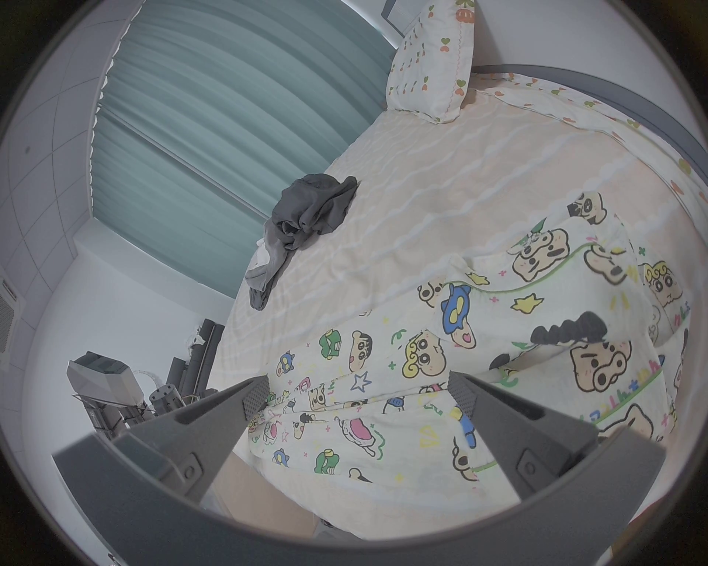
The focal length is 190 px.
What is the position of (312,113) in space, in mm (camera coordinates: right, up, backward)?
(-285, 1165, -1022)

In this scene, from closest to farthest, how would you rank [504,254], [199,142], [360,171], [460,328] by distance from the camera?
[460,328]
[504,254]
[360,171]
[199,142]

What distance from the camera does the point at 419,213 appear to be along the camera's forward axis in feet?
0.90

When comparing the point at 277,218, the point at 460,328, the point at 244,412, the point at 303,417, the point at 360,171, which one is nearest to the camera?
the point at 244,412

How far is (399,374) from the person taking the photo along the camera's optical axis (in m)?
0.17

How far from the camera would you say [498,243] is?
170 mm

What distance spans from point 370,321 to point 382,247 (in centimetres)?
12.8

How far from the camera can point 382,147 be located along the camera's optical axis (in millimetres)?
538

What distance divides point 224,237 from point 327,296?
1988 millimetres

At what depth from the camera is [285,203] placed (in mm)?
480

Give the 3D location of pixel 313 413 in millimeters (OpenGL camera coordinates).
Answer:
(-53, -173, -221)

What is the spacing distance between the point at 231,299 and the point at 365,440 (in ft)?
9.85

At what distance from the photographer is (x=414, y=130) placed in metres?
0.44

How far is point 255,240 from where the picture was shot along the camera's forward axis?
1.81 metres

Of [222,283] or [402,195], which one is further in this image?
[222,283]

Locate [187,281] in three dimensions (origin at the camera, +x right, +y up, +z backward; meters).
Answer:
(-2.301, 0.024, -2.128)

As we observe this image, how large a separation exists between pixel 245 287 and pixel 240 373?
0.76m

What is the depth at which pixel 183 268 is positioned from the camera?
2.03 metres

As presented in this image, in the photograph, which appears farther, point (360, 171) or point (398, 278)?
point (360, 171)

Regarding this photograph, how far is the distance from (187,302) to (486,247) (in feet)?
9.92

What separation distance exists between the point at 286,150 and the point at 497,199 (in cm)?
151.5

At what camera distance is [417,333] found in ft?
0.58

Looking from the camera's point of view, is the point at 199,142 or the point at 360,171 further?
the point at 199,142
